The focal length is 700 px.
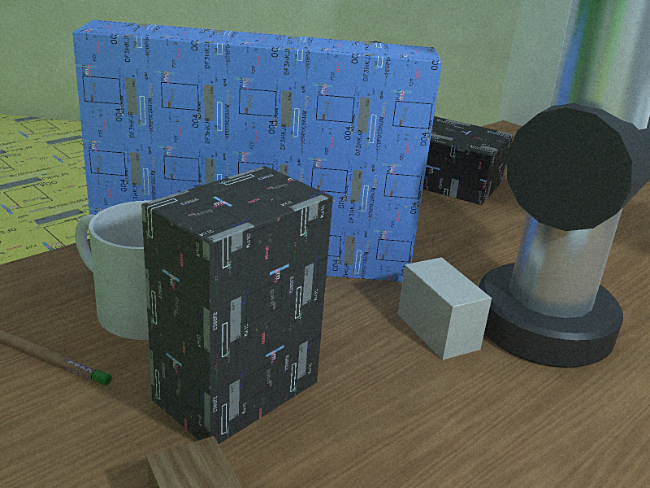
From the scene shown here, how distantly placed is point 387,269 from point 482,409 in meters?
0.19

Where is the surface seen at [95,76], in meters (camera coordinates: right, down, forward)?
(-0.197, -0.144, 0.604)

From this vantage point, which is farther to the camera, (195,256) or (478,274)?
(478,274)

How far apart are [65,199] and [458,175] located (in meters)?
1.68

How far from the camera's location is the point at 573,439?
0.51m

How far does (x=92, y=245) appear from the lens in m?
0.56

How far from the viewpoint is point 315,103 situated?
61.0cm

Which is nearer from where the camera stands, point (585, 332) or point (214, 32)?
point (585, 332)

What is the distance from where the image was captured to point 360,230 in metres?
0.67

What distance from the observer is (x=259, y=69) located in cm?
59.8

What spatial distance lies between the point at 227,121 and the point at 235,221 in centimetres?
21.6

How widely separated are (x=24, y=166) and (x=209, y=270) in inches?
88.93

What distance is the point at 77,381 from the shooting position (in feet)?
1.74

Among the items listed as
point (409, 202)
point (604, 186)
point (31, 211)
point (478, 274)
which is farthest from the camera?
point (31, 211)

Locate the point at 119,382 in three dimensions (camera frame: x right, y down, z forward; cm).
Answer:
(-15.6, 10.5, 53.2)

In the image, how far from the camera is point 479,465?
1.587 ft

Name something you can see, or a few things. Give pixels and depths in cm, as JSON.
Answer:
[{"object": "box", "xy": [259, 115], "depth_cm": 61.7}, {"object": "block", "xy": [444, 307], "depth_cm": 57.2}]

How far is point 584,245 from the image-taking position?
560 mm
